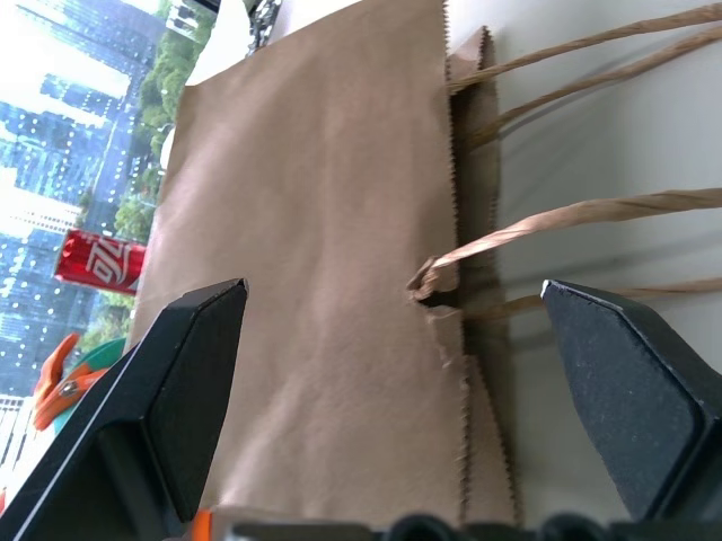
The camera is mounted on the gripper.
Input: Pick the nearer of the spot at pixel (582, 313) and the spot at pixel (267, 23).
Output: The spot at pixel (582, 313) is closest.
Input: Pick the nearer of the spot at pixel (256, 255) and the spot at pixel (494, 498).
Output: The spot at pixel (494, 498) is closest.
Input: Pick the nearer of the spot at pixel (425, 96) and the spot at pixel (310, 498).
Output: The spot at pixel (310, 498) is closest.
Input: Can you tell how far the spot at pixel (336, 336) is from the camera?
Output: Approximately 0.142m.
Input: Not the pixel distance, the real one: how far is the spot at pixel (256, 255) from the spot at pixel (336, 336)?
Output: I get 0.055m.
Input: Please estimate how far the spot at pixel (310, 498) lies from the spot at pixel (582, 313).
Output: 0.092m
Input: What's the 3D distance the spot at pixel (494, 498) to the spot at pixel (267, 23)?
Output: I get 0.410m.
